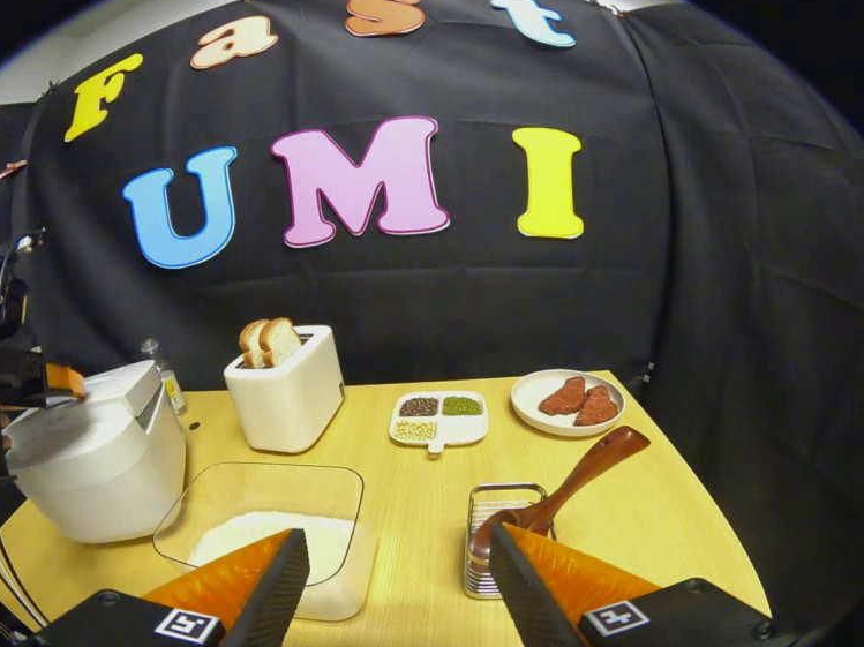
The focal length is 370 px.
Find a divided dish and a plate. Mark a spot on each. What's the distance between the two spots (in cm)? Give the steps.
Divided dish: pixel (438, 418), depth ≈ 60.9 cm
Plate: pixel (533, 395), depth ≈ 63.9 cm
Difference in the image plane ≈ 18.3 cm
Depth difference = 63.9 − 60.9 = 3.0 cm
Total distance = √(difference in the image plane² + depth difference²) = √(18.3² + 3.0²) = 18.5 cm
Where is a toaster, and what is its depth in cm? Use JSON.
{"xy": [286, 391], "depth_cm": 53.8}
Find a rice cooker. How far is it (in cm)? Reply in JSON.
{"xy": [98, 460], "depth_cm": 33.2}
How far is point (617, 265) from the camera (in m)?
0.752
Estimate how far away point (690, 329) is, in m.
0.704
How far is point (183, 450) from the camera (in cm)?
52.6
